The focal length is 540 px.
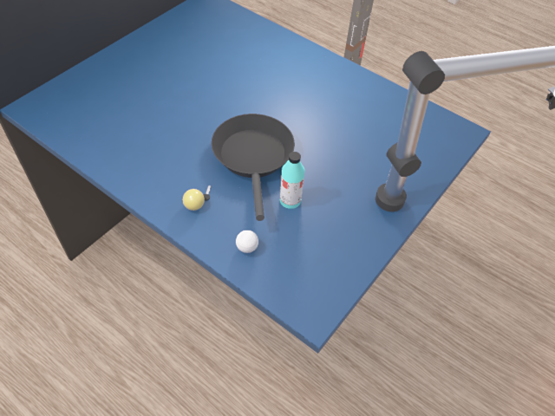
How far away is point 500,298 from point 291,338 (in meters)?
0.92

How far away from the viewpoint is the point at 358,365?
2096 mm

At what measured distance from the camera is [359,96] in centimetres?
174.9

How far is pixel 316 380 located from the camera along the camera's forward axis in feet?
6.73

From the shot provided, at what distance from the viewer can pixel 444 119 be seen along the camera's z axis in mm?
1701

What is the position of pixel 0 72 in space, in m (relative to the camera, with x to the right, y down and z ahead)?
(-0.814, -0.399, 1.576)

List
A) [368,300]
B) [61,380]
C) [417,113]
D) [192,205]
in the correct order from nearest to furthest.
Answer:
[417,113], [192,205], [61,380], [368,300]

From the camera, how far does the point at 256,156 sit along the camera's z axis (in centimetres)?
156.4

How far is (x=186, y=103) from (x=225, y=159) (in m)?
0.27

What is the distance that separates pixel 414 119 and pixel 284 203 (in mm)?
419

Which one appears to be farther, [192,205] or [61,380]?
[61,380]

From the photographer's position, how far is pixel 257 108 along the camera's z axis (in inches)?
66.67

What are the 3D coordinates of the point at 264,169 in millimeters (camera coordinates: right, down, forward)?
(-38, -110, 1535)

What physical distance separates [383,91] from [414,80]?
67.3 centimetres

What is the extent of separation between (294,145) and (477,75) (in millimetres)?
548

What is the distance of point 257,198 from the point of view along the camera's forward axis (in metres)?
1.39

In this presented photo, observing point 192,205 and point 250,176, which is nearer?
point 192,205

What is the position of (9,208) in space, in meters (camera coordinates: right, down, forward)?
(-1.241, 0.002, 2.480)

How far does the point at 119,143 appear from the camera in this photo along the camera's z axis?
1.58 metres

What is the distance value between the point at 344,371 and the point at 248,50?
49.37 inches

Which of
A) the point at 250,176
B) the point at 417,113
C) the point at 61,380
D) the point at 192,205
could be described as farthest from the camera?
the point at 61,380

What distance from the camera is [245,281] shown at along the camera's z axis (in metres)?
1.32
